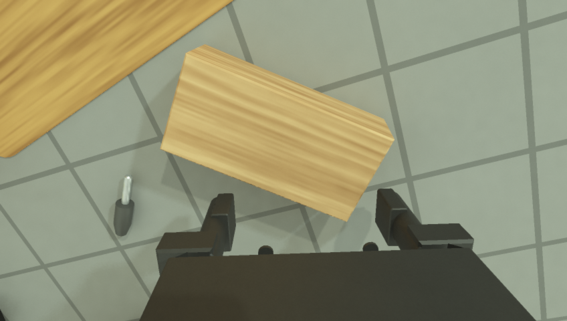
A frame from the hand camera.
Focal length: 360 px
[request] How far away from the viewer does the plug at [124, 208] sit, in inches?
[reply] 7.6
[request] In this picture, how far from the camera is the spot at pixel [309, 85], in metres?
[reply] 0.167
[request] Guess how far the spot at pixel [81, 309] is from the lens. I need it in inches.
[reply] 9.6
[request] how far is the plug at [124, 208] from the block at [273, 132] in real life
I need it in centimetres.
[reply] 10.0
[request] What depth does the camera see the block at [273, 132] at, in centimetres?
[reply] 14.8
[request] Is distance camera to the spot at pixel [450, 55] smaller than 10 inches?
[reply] Yes
